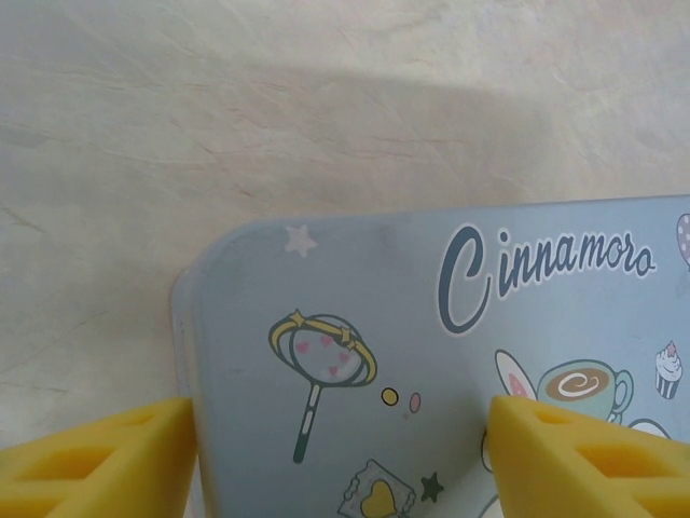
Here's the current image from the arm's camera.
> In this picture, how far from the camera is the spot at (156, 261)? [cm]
13.4 cm.
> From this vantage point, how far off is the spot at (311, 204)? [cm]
15.9 cm.
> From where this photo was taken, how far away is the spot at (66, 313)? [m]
0.122 m.
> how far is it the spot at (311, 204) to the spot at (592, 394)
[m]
0.108 m.
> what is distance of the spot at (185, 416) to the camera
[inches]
3.4 in.
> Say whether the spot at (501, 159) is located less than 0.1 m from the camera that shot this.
No.
